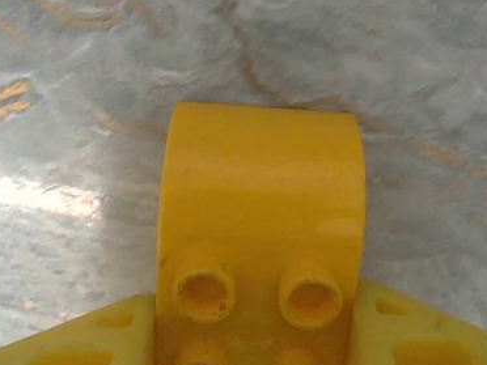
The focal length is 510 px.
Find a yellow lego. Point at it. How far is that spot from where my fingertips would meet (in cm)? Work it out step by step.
Where the fingertips would meet: pixel (247, 316), depth ≈ 9.3 cm
Yellow lego: pixel (261, 224), depth ≈ 7.7 cm
Forward = object depth - fingertip depth = 7.7 - 9.3 = -1.6 cm
Right of the fingertips ≈ 0.2 cm
Down from the fingertips ≈ -2.0 cm
Total distance = √(forward² + right² + down²) = √((-1.6)² + 0.2² + (-2.0)²) = 2.6 cm
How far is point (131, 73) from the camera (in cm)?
9.1
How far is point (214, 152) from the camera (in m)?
0.079
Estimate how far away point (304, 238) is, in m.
0.078
